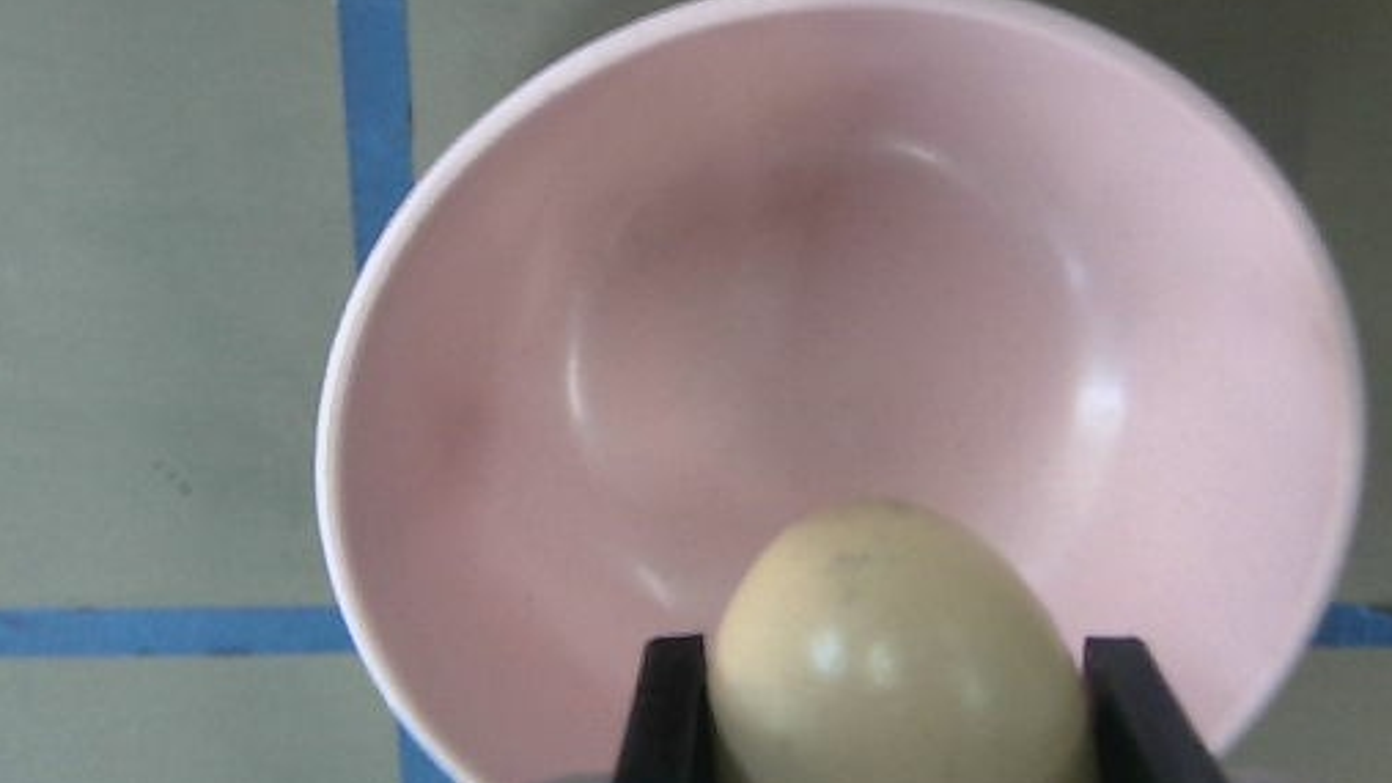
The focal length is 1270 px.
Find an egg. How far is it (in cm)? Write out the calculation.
Pixel: (904, 759)
Edges: (712, 706), (1088, 706)
Span in the image = 1088 - 712 = 376 px
True span ≈ 4.2 cm
Distance from the camera = focal length * true span / span in the image = 1270 * 4.2 / 376 = 14.2 cm
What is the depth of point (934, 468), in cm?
22.0
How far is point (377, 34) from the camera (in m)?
0.195
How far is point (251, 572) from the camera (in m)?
0.225
